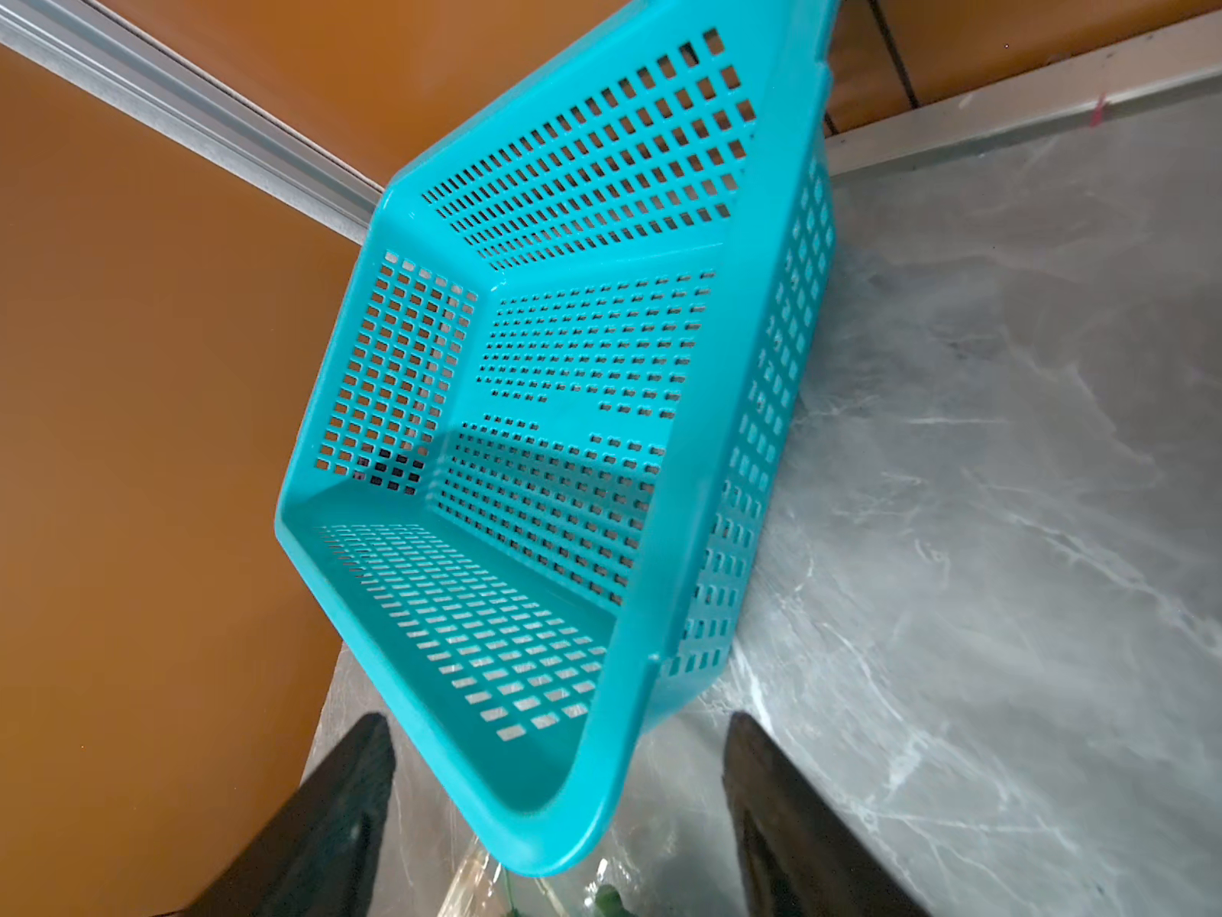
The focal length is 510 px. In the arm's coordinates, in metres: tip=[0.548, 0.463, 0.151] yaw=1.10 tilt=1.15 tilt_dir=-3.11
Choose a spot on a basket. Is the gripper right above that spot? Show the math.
Basket: at (550, 827)
Where the gripper would land: (840, 738)
Error right in the picture ≈ -0.030 m
Error up in the picture ≈ -0.018 m
Picture right, in the arm's axes = (cos(yaw), sin(yaw)) = (cos(1.10), sin(1.10)) = (0.454, 0.891)
Picture up, in the arm's axes = (-sin(yaw), cos(yaw)) = (-0.891, 0.454)
Move = error right * picture right + error up * picture up = -0.030 * (0.454, 0.891) + (-0.018) * (-0.891, 0.454) = (0.002, -0.035) m
Goal = tip + move = (0.548, 0.463) + (0.002, -0.035) = (0.550, 0.428) m
Distance to move = sqrt(0.002^2 + (-0.035)^2) = 0.035 m
Lined up (within 0.02 m)? 0.035 >= 0.02, so no
